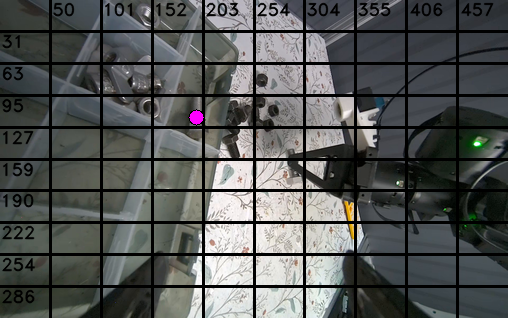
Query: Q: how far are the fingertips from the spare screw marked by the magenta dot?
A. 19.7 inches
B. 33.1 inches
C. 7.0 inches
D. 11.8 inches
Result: C. 7.0 inches
